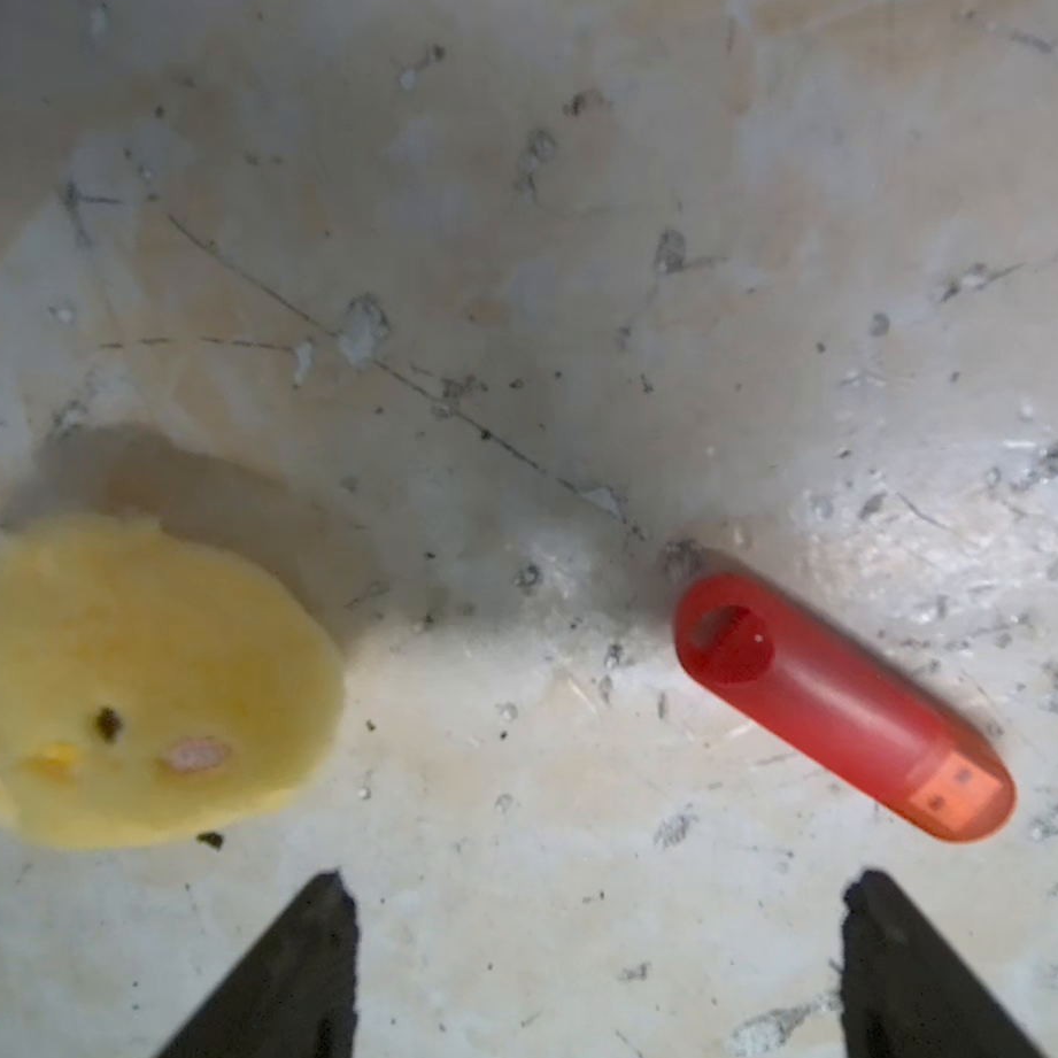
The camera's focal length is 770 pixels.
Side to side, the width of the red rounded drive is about 1.8 cm.
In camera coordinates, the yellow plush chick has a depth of 10.3 cm.
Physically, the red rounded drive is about 6.5 cm in length.
